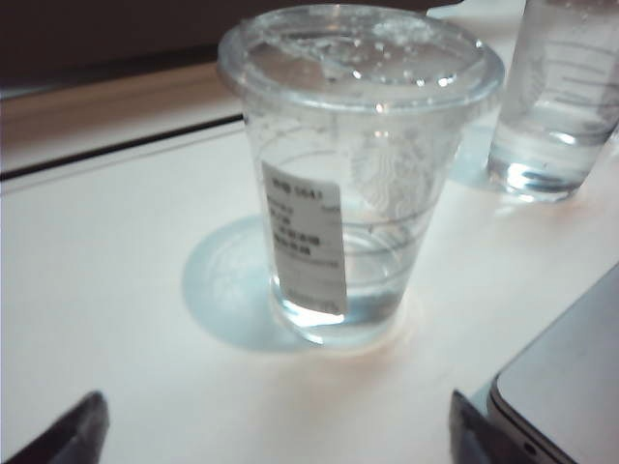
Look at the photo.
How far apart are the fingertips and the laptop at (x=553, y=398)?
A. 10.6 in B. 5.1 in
B
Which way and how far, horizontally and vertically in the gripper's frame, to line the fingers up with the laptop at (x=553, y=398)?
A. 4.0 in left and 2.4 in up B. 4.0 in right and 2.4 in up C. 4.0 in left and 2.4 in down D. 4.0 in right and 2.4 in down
D
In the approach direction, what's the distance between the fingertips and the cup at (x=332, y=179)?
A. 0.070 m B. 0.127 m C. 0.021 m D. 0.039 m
A
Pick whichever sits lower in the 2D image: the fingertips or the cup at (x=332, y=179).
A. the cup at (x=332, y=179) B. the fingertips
B
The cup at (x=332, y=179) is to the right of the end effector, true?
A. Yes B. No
A
